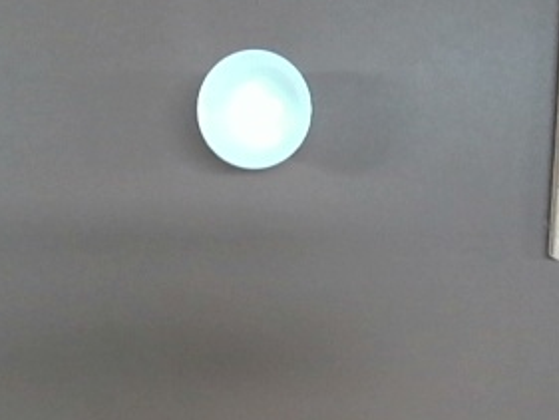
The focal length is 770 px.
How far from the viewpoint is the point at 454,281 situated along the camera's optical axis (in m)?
0.592

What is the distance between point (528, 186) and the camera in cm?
57.9

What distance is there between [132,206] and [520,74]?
1.026 feet

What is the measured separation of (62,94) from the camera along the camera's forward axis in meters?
0.606

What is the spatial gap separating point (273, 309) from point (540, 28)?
0.293m

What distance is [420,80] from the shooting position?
0.580 m

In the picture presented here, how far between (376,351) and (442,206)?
125mm

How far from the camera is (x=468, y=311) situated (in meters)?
0.593

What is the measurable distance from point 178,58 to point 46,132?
0.118 m

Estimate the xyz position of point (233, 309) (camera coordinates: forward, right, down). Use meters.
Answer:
(0.610, -0.036, 0.079)

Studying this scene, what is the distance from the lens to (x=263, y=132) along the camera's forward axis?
55.0 cm

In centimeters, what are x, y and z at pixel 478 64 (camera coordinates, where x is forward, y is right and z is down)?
(57.5, 14.9, -10.8)

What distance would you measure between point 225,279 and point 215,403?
0.102 metres

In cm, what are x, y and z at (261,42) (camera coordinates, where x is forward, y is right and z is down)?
(58.9, -1.3, -12.5)

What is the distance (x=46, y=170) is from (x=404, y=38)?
29.4cm

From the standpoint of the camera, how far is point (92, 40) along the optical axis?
600mm

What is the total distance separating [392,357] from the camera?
0.602 metres

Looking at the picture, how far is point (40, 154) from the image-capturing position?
613mm
